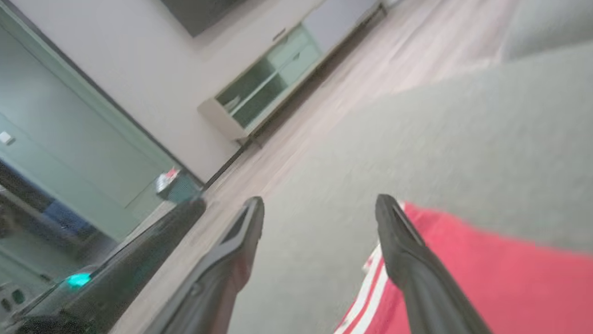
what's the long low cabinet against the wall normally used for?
storing things

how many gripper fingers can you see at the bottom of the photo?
there are two gripper fingers.

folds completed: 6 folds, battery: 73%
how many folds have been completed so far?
6 folds

Which lies at the greater depth: the garment at x=549, y=308 or the spot at x=319, y=292?
the spot at x=319, y=292

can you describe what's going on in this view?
it's a tilted, slightly blurry view of a room with a pale wooden floor and a large grey surface. a bright pinkish-red fabric item with white stripes sits near the dark gripper fingers. in the background there's a low cabinet against a white wall and a greenish door or panel on the left.

